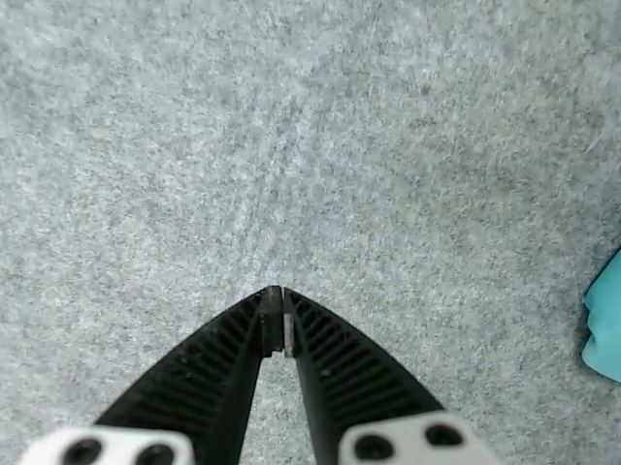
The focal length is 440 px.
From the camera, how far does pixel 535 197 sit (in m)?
0.20

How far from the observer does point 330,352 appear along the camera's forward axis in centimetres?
10.2

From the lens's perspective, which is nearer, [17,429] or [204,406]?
[204,406]

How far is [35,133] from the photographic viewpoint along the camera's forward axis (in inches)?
7.71

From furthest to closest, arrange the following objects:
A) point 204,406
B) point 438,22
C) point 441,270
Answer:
point 441,270 > point 438,22 > point 204,406

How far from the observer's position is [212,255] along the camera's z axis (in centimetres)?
20.8

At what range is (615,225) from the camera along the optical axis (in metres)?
0.20

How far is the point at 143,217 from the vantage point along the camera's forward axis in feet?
0.67

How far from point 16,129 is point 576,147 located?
24.6 cm

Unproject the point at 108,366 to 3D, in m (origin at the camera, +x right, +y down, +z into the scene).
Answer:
(-0.096, 0.069, 0.222)

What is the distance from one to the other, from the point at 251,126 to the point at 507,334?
0.16 meters

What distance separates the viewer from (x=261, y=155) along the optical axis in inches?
7.78

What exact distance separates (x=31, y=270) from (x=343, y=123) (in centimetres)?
16.2

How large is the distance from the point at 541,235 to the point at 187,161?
6.49 inches

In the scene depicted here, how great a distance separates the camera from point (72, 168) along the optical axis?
0.654 ft

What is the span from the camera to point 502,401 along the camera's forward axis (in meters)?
0.22

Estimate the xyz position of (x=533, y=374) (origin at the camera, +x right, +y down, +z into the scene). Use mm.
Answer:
(116, 73, 220)

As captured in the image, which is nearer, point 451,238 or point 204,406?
point 204,406

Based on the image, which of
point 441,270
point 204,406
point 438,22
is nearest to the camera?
point 204,406

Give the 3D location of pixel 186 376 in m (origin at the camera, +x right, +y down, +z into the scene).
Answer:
(-0.024, 0.031, 0.094)

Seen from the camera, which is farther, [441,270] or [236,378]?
[441,270]

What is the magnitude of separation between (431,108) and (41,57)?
168 millimetres

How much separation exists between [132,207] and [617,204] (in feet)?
0.72
